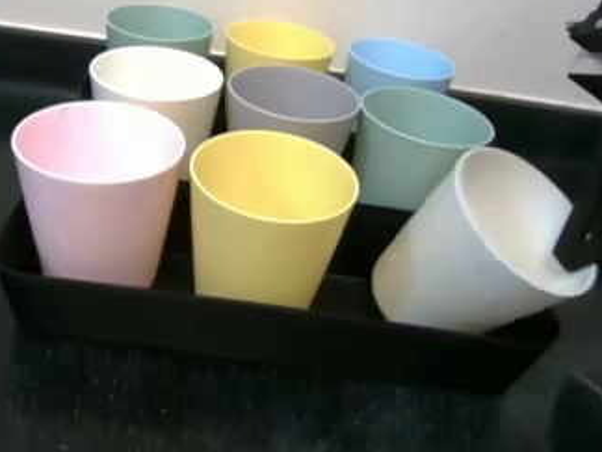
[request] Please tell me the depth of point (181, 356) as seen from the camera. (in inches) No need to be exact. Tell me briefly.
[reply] Looks like 11 inches.
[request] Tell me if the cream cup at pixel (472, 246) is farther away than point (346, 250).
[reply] No
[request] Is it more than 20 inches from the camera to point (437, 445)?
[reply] No
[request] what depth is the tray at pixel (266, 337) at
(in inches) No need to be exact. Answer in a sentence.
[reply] I'd say 11 inches.
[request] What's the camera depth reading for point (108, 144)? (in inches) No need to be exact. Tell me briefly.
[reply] Looks like 12 inches.
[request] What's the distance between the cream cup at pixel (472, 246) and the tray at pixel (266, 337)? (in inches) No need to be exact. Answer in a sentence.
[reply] They're about 4 inches apart.
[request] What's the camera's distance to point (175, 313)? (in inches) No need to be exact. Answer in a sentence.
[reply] It's roughly 11 inches from the lens.
